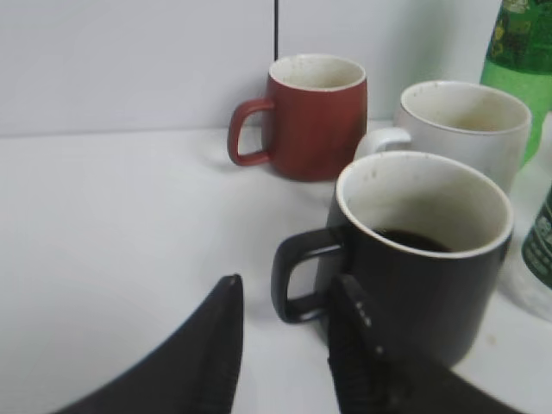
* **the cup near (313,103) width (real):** 99 mm.
